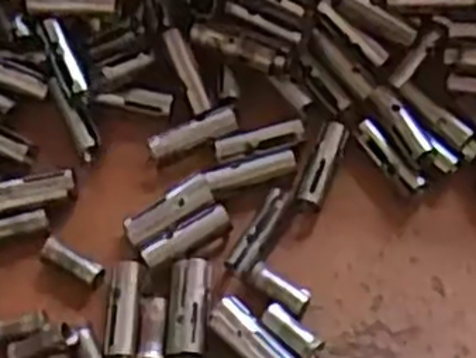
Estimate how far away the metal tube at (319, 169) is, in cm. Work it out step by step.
Edge pixels: (338, 121), (306, 204)
Real size ≈ 3.6 cm
Size in pixels = √((338 - 306)² + (204 - 121)²) = 89 px
Focal length ≈ 890 px
Depth = focal length × real size / size in pixels = 890 × 3.6 / 89 = 36.0 cm
